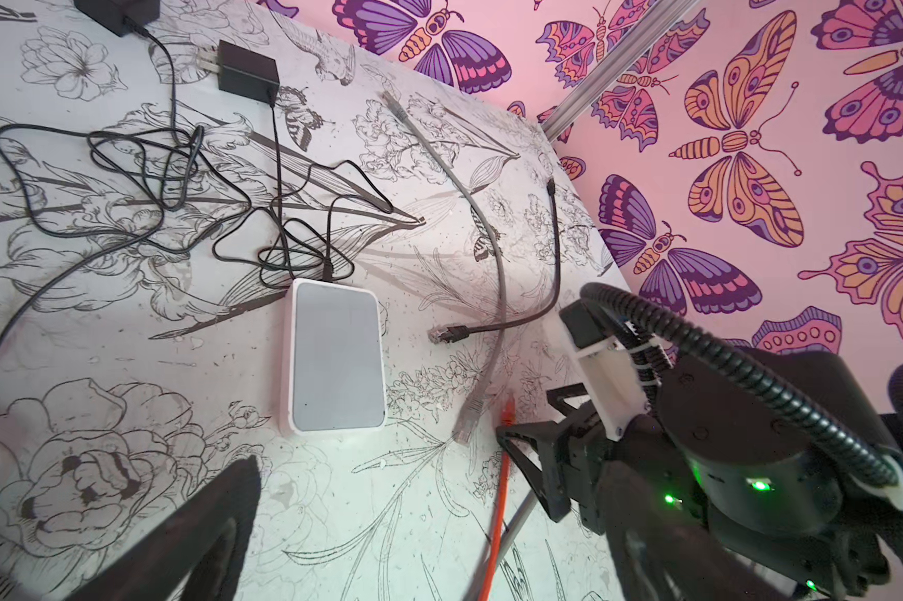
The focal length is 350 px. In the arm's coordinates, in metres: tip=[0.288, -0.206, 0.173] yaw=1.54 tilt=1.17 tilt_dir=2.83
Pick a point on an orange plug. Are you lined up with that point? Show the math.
Orange plug: pixel (508, 409)
Where the gripper would land if lowered vertically: (271, 524)
Error right in the image ≈ 0.204 m
Error up in the image ≈ 0.094 m
Image right, in the arm's axes = (cos(yaw), sin(yaw)) = (cos(1.54), sin(1.54)) = (0.031, 1.000)
Image up, in the arm's axes = (-sin(yaw), cos(yaw)) = (-1.000, 0.031)
Move = error right × image right + error up × image up = 0.204 × (0.031, 1.000) + 0.094 × (-1.000, 0.031) = (-0.088, 0.207) m
Target = tip + move = (0.288, -0.206) + (-0.088, 0.207) = (0.200, 0.001) m
Length of the move = √((-0.088)² + 0.207²) = 0.225 m
Lined up (within 0.02 m)? 0.225 ≥ 0.02, so no
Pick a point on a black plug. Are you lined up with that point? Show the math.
Black plug: pixel (447, 334)
Where the gripper would land if lowered vertically: (271, 524)
Error right in the image ≈ 0.123 m
Error up in the image ≈ 0.145 m
Image right, in the arm's axes = (cos(yaw), sin(yaw)) = (cos(1.54), sin(1.54)) = (0.031, 1.000)
Image up, in the arm's axes = (-sin(yaw), cos(yaw)) = (-1.000, 0.031)
Move = error right × image right + error up × image up = 0.123 × (0.031, 1.000) + 0.145 × (-1.000, 0.031) = (-0.141, 0.127) m
Target = tip + move = (0.288, -0.206) + (-0.141, 0.127) = (0.147, -0.079) m
Length of the move = √((-0.141)² + 0.127²) = 0.190 m
Lined up (within 0.02 m)? 0.190 ≥ 0.02, so no
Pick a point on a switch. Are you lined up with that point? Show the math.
Switch: pixel (335, 355)
Where the gripper would land if lowered vertically: (271, 524)
Error right in the image ≈ 0.015 m
Error up in the image ≈ 0.094 m
Image right, in the arm's axes = (cos(yaw), sin(yaw)) = (cos(1.54), sin(1.54)) = (0.031, 1.000)
Image up, in the arm's axes = (-sin(yaw), cos(yaw)) = (-1.000, 0.031)
Move = error right × image right + error up × image up = 0.015 × (0.031, 1.000) + 0.094 × (-1.000, 0.031) = (-0.094, 0.018) m
Target = tip + move = (0.288, -0.206) + (-0.094, 0.018) = (0.194, -0.188) m
Length of the move = √((-0.094)² + 0.018²) = 0.096 m
Lined up (within 0.02 m)? 0.096 ≥ 0.02, so no
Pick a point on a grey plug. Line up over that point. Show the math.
Grey plug: pixel (467, 418)
Where the gripper would land if lowered vertically: (271, 524)
Error right in the image ≈ 0.150 m
Error up in the image ≈ 0.078 m
Image right, in the arm's axes = (cos(yaw), sin(yaw)) = (cos(1.54), sin(1.54)) = (0.031, 1.000)
Image up, in the arm's axes = (-sin(yaw), cos(yaw)) = (-1.000, 0.031)
Move = error right × image right + error up × image up = 0.150 × (0.031, 1.000) + 0.078 × (-1.000, 0.031) = (-0.073, 0.152) m
Target = tip + move = (0.288, -0.206) + (-0.073, 0.152) = (0.215, -0.054) m
Length of the move = √((-0.073)² + 0.152²) = 0.169 m
Lined up to begin with (within 0.02 m)? 0.169 ≥ 0.02, so no
